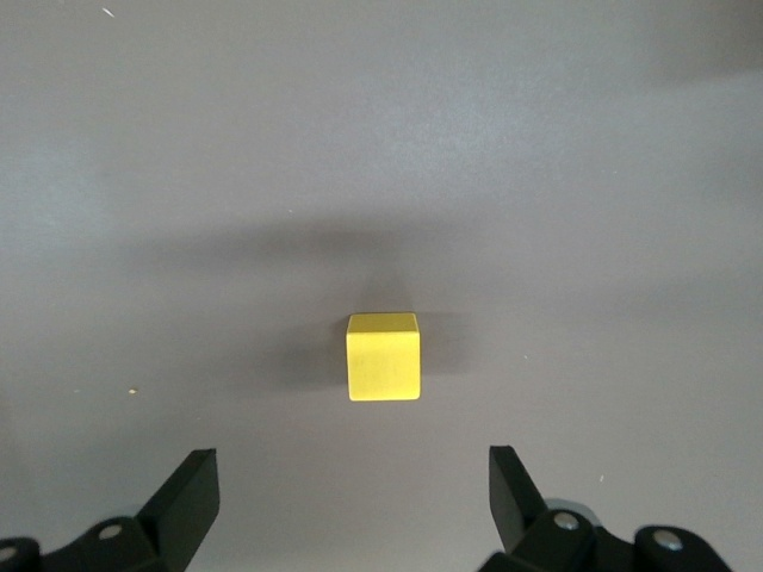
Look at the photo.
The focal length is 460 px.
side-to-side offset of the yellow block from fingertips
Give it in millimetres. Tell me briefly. From here, 11 millimeters to the right.
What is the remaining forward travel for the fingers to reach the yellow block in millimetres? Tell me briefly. Around 142 millimeters forward.
